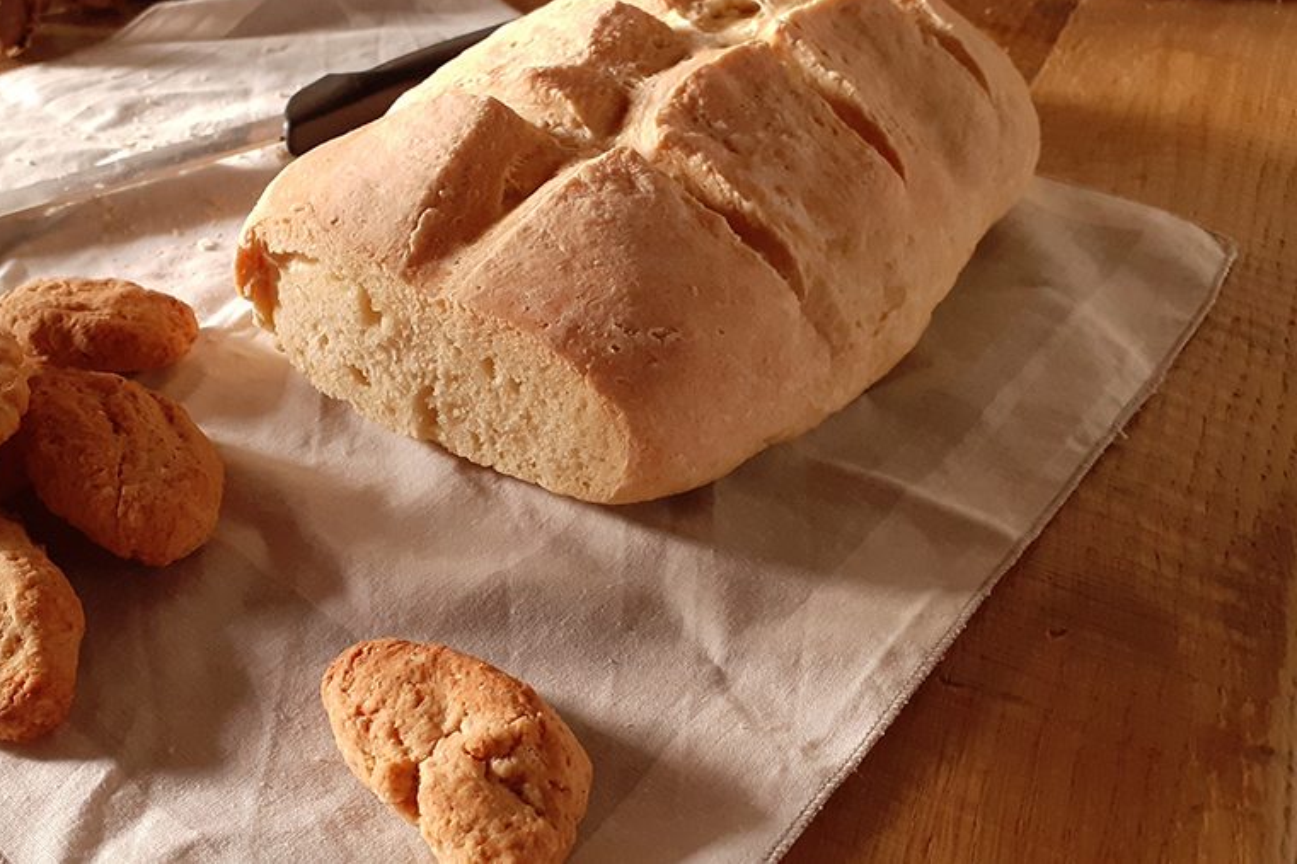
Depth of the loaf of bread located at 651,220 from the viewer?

Looks like 57.2 cm.

